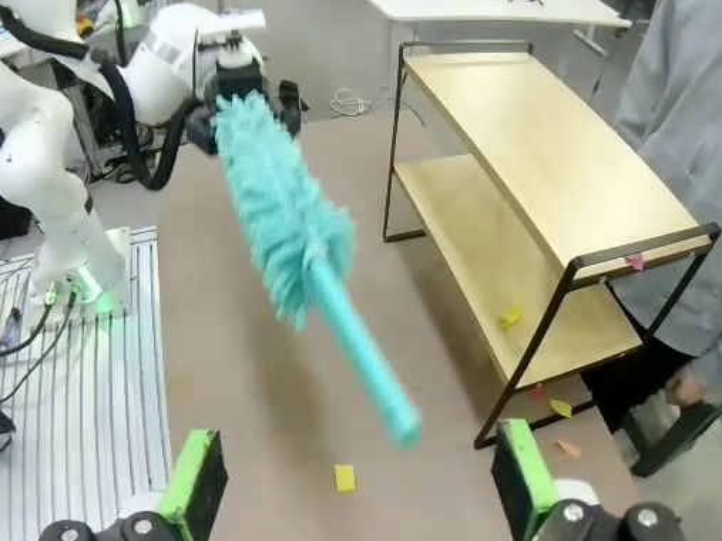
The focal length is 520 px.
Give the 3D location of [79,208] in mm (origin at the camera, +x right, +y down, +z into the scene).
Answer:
(-510, -115, 832)

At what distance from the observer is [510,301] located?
61.2 cm

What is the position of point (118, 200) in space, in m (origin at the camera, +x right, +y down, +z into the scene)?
(-1.161, -0.345, 2.271)

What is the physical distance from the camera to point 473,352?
75.1 centimetres

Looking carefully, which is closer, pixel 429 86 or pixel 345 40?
pixel 429 86

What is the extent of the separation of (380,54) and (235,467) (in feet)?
10.22

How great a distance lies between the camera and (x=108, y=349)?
88.6 cm

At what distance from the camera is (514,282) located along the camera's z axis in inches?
24.89

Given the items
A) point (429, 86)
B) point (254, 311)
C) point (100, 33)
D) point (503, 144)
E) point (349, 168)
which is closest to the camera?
point (503, 144)

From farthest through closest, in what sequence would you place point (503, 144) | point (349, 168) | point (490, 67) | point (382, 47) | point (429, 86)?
point (382, 47) → point (349, 168) → point (490, 67) → point (429, 86) → point (503, 144)

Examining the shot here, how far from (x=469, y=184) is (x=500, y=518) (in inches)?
18.64

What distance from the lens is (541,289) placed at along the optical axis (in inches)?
24.61

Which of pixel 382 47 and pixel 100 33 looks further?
pixel 382 47

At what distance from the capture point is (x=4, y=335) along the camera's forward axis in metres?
0.87

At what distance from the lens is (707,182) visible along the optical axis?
59.7cm

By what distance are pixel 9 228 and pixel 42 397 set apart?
5.596 feet

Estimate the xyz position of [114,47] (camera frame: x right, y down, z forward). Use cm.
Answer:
(-106.6, -99.0, 193.1)

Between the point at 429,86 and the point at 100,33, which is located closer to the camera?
the point at 429,86

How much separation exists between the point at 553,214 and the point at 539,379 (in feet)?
0.64

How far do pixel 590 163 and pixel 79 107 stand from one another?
2.35 meters

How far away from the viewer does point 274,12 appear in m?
3.76

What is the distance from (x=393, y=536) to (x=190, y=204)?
692 mm

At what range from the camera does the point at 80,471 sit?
720 millimetres
